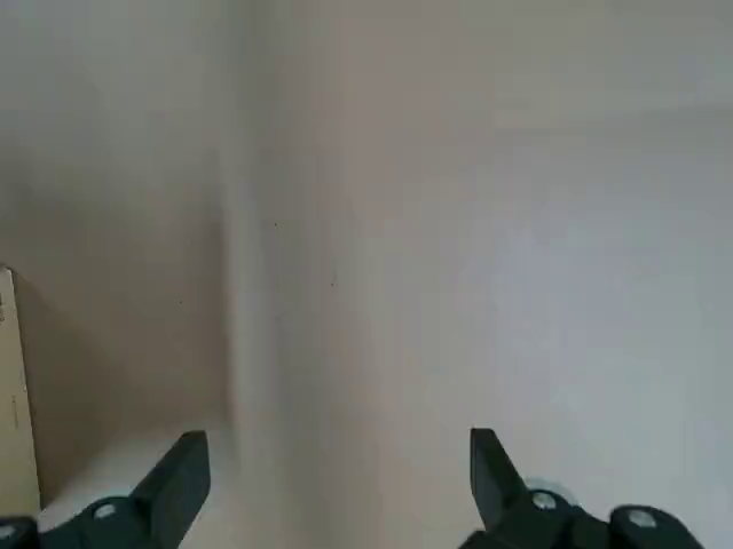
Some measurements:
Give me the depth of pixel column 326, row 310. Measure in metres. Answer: Approximately 0.565 metres
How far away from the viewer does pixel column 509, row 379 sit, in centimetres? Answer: Approximately 59.5 centimetres
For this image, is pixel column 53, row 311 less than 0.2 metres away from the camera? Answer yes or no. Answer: No
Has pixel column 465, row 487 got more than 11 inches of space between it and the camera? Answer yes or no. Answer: Yes
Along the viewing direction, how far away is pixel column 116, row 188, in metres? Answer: Approximately 0.524 metres
